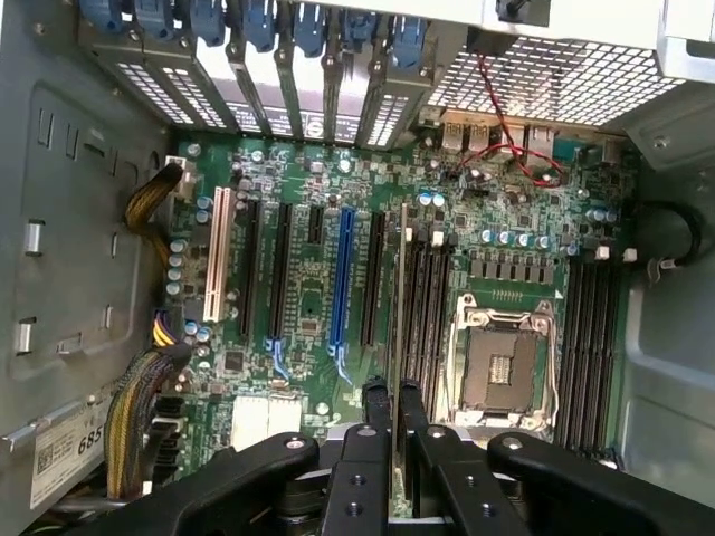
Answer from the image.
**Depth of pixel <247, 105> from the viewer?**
23.7cm

